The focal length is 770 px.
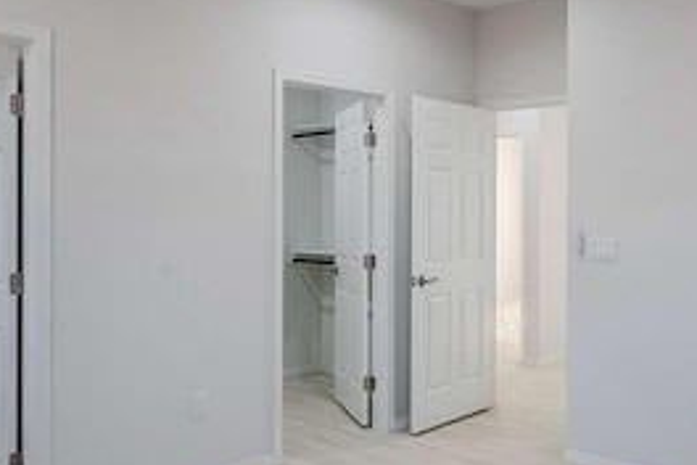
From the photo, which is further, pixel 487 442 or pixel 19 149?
pixel 487 442

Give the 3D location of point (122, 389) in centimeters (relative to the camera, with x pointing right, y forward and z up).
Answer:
(-102, 373, -72)

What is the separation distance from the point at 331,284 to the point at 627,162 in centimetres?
334

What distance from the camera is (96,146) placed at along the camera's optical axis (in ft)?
11.8

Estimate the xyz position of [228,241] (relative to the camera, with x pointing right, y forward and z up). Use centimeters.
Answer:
(-59, 407, -4)

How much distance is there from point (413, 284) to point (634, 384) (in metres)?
1.46

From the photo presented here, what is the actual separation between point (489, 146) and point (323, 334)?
243cm

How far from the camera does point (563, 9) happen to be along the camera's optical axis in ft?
15.8

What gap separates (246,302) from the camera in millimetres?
4160

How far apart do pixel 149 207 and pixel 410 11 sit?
7.05 ft

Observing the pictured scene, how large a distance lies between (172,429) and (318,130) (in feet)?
10.4

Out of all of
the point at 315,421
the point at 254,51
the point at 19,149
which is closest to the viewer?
the point at 19,149

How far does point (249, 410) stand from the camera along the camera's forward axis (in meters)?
4.18

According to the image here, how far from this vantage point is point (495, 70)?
527 centimetres

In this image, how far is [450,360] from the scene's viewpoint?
499cm

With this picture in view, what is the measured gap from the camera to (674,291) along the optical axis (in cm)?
370

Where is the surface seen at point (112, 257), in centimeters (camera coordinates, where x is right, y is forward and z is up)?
(-105, 367, -11)

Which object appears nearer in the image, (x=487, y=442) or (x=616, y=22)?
(x=616, y=22)

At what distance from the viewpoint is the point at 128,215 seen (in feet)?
12.2

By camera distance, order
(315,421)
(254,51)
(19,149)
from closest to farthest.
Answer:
1. (19,149)
2. (254,51)
3. (315,421)

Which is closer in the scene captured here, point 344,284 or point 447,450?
point 447,450

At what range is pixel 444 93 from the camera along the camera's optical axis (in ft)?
16.8

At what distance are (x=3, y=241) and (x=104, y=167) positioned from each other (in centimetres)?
52
